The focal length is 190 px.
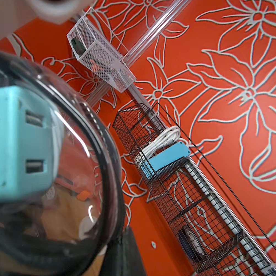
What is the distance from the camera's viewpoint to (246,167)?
572mm

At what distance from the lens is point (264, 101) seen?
58.0 cm

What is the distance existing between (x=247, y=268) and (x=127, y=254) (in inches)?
23.23

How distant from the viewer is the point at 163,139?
600 millimetres

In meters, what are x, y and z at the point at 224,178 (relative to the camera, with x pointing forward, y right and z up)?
(0.592, 0.258, -0.112)

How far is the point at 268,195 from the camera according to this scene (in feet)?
1.763

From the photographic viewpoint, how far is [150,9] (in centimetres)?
73.3

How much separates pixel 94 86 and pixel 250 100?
635 millimetres

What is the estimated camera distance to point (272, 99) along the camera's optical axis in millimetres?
571

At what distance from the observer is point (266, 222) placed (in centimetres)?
52.9

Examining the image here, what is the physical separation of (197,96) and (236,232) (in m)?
0.402

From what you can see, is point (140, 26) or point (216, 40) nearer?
point (216, 40)

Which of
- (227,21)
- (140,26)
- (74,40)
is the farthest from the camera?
(140,26)

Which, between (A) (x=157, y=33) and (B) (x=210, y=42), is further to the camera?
(A) (x=157, y=33)

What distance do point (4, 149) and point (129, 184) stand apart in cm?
69.1

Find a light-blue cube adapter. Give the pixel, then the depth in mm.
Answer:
(0, 142), 67 mm

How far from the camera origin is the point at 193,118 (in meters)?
0.666

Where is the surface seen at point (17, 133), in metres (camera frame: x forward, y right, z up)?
(0.068, -0.047, 0.002)
